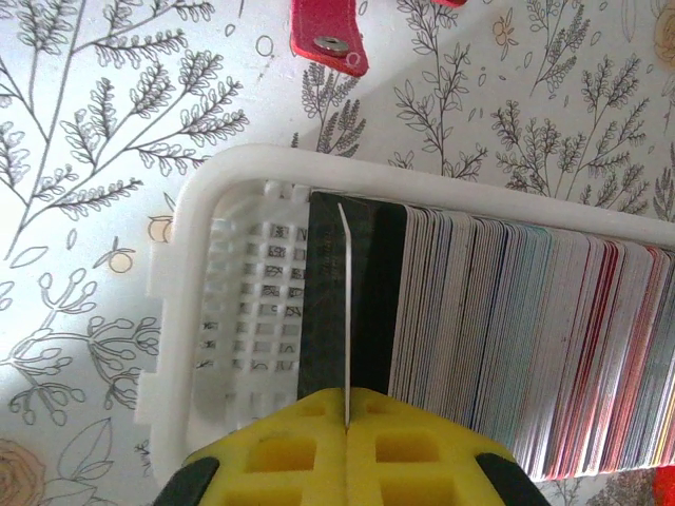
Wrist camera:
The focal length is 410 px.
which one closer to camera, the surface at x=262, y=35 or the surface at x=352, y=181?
The surface at x=352, y=181
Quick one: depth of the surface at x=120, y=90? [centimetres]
12.6 cm
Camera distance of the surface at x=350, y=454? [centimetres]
6.3 cm
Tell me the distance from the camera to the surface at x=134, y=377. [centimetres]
14.4 cm
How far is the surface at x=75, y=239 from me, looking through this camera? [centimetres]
13.0 cm
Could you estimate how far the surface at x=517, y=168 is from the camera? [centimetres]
17.8 cm
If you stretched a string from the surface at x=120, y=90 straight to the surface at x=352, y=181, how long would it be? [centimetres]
7.9 cm
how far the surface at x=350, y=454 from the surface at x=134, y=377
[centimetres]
11.1 cm
